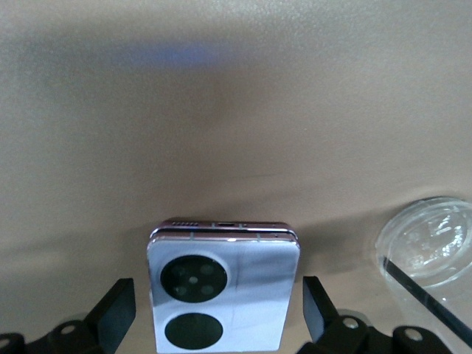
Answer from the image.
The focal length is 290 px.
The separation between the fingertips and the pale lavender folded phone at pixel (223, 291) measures 1.1 centimeters.
